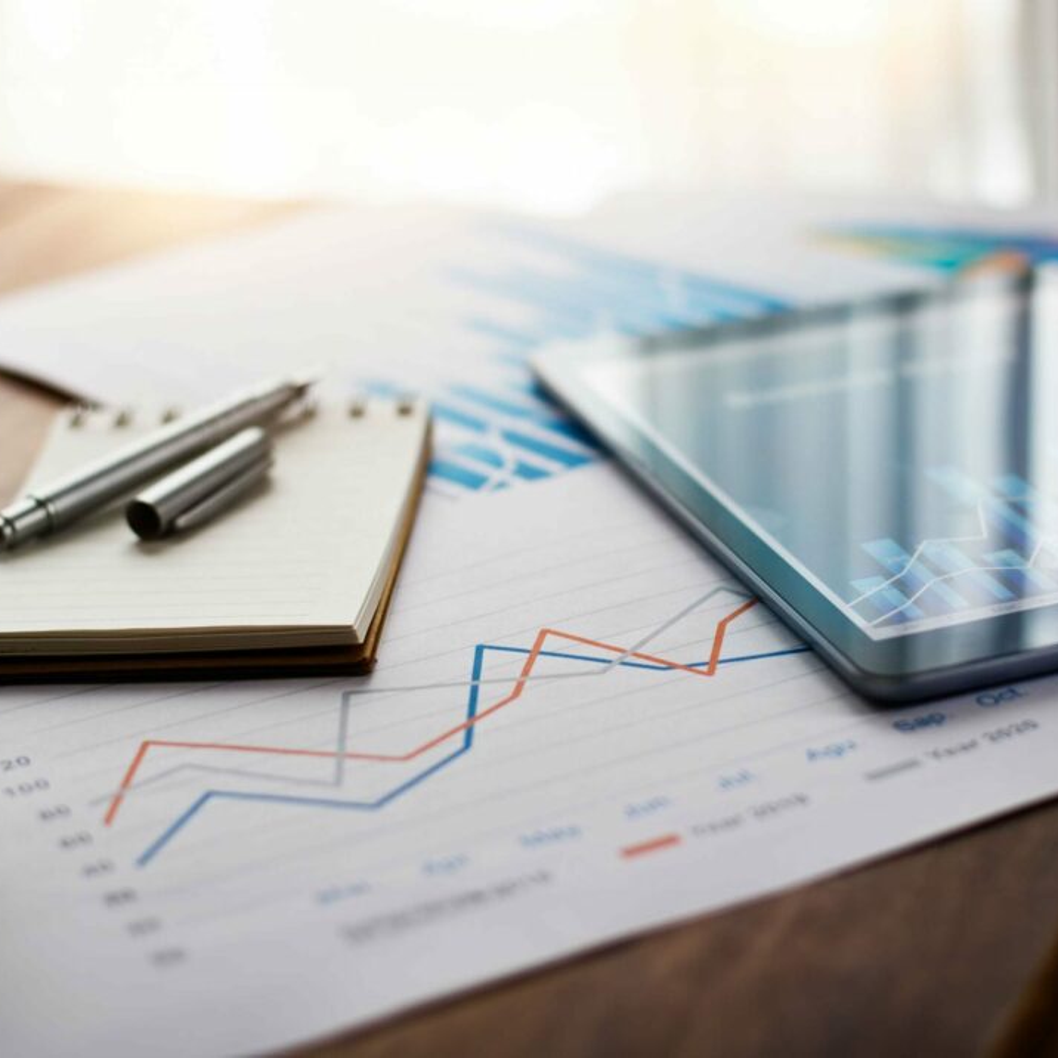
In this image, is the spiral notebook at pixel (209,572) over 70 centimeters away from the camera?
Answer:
no
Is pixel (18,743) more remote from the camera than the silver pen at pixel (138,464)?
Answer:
no
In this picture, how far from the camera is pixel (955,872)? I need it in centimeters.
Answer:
Approximately 47 centimeters.
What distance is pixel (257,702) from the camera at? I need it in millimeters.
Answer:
The camera is 532 millimeters from pixel (257,702).
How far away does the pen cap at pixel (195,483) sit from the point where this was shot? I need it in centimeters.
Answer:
About 60 centimeters.
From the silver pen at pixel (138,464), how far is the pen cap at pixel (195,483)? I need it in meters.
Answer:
Roughly 0.03 meters in a straight line.
